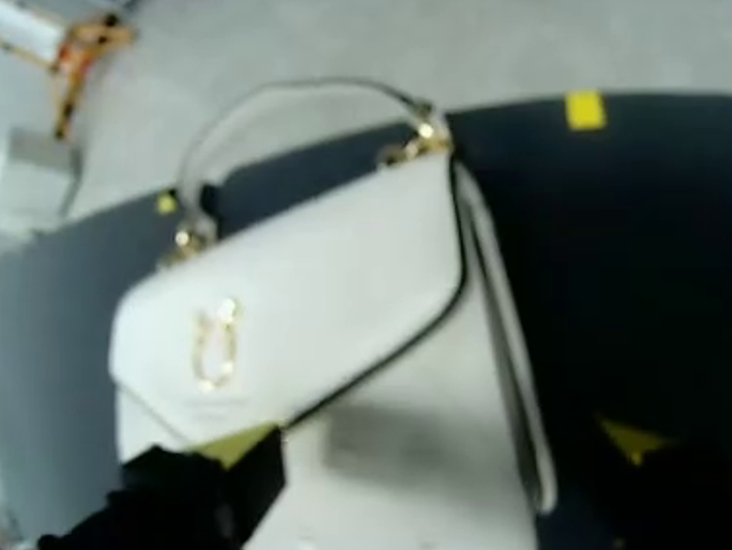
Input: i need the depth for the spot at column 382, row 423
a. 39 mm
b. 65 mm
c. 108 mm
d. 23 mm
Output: c
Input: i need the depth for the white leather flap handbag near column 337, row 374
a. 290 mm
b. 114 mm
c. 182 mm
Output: b
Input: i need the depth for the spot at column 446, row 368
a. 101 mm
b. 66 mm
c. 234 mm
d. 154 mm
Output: a
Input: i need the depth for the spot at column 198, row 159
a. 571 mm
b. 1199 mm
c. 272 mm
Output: c
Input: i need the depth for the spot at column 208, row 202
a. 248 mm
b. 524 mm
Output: a
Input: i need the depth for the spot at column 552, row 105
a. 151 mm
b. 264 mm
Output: a
